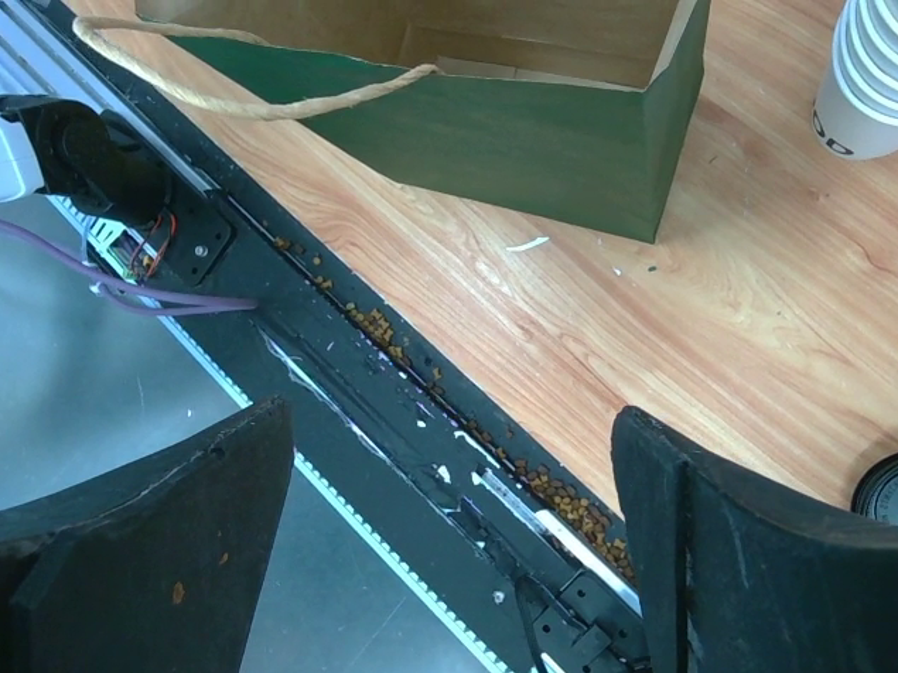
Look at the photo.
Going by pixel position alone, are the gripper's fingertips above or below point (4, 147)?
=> below
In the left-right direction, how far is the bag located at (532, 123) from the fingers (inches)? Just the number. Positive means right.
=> 1.1
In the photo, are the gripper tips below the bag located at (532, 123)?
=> yes
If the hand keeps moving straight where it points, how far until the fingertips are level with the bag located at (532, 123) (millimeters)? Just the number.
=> 140
